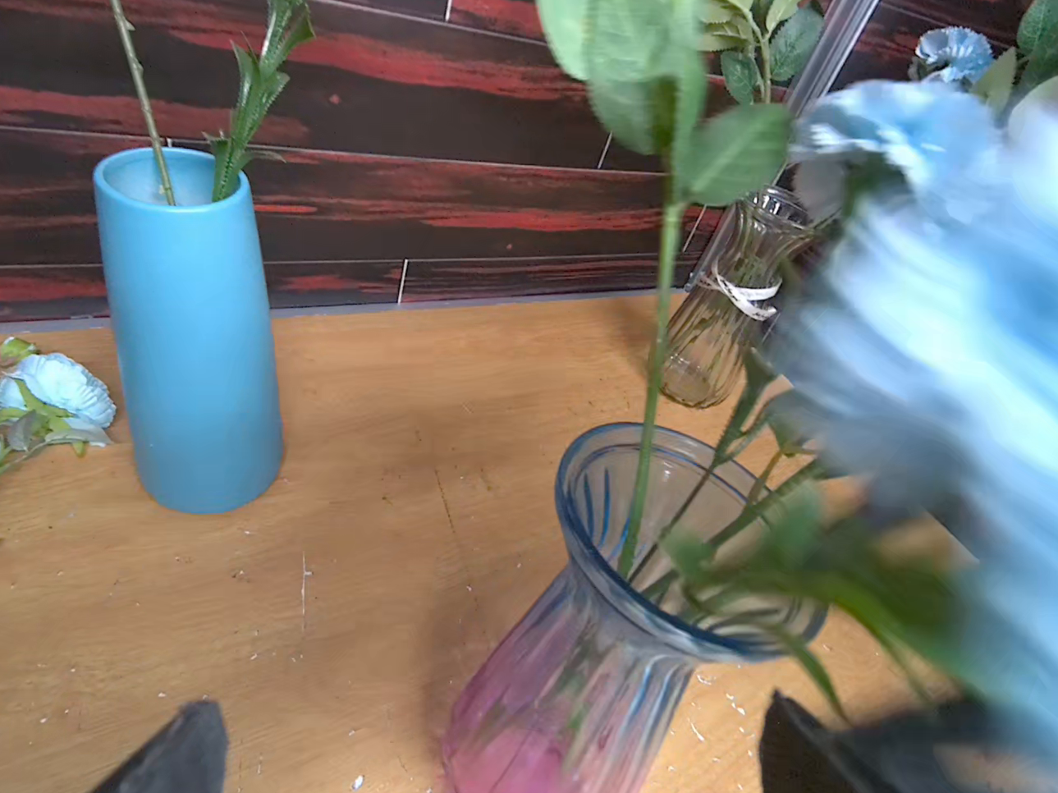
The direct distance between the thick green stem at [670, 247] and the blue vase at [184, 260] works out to 23.7 centimetres.
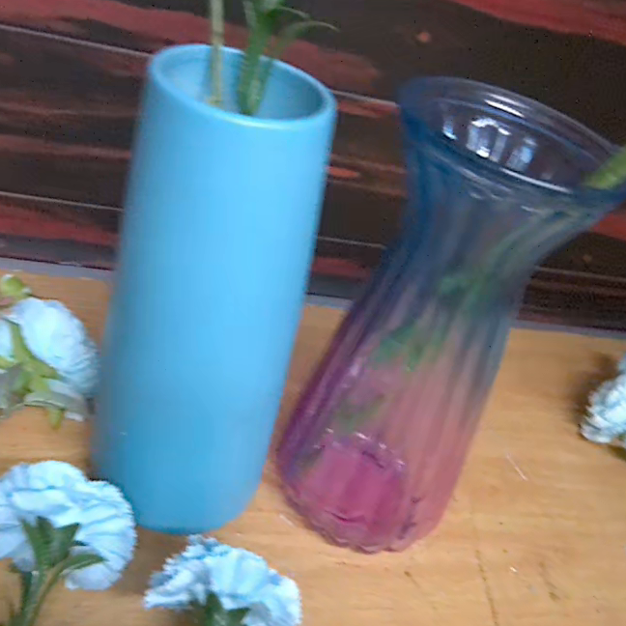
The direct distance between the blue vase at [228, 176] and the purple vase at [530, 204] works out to 11.0 centimetres.
